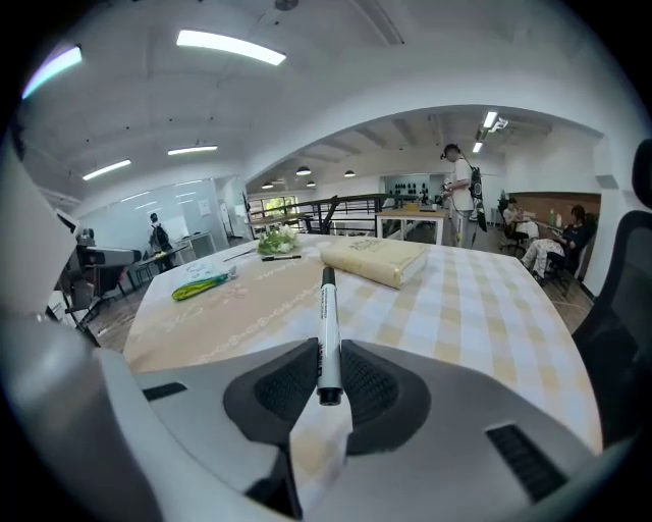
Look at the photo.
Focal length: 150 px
The spot at pixel column 279, row 366 appears at a camera distance of 0.070 m.
The spot at pixel column 322, row 125 appears at a camera distance of 2.404 m.
The spot at pixel column 307, row 129 appears at a camera distance of 2.620 m.
The spot at pixel column 311, row 143 appears at a camera distance of 2.727 m.
The spot at pixel column 229, row 334 appears at a camera distance of 0.200 m.
The spot at pixel column 201, row 277 appears at a camera distance of 0.350 m.
The image puts the spot at pixel column 260, row 301 at a depth of 0.283 m.
From the spot at pixel column 307, row 129 to the spot at pixel column 311, row 143 it is 0.325 m.
